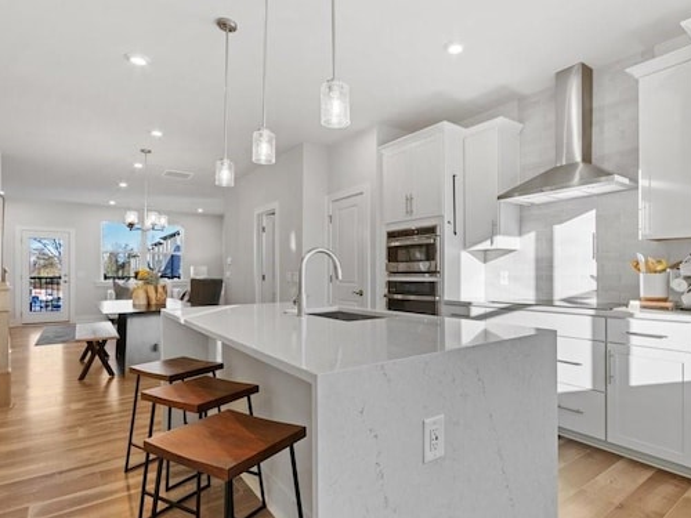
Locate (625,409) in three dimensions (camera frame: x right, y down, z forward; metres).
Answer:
(1.65, 0.89, 2.48)

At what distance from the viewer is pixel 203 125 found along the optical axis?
16.1ft

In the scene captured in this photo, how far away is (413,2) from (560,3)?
846 mm

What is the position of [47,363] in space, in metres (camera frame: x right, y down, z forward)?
(-3.49, 1.25, 5.45)

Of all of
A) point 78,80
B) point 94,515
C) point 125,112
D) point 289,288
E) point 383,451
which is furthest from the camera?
point 289,288

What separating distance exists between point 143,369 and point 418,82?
9.56ft

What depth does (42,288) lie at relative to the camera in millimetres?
9957

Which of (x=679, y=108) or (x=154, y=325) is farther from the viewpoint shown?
(x=154, y=325)

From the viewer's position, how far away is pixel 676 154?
257 centimetres

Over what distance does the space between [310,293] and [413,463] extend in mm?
4209

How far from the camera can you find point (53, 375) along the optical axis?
4883mm

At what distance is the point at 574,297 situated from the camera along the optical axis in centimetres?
336

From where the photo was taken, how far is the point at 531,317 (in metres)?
2.97

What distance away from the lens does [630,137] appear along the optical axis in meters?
3.07

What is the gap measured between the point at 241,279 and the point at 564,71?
5.72 m

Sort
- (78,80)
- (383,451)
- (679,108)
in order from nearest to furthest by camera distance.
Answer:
1. (383,451)
2. (679,108)
3. (78,80)

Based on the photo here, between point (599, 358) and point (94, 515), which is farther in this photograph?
point (599, 358)

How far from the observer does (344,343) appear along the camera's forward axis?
57.6 inches

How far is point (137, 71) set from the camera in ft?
11.8

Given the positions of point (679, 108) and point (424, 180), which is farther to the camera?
point (424, 180)

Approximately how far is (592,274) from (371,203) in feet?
7.50

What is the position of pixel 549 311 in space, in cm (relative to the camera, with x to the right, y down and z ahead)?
(137, 35, 287)

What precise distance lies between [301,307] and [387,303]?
216 centimetres
